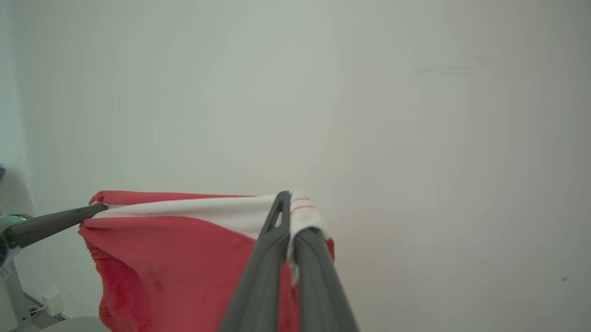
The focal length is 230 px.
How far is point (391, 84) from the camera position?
0.996ft

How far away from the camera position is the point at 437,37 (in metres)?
0.283

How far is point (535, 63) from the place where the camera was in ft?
0.889

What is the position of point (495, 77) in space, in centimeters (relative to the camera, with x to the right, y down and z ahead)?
(24.9, -10.9, 27.4)

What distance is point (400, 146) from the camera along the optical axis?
0.308 metres

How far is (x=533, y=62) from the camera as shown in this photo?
271 millimetres

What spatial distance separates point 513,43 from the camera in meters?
0.269

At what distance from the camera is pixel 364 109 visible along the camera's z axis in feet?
0.999

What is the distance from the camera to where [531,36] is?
26.8cm

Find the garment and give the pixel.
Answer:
(176, 249)
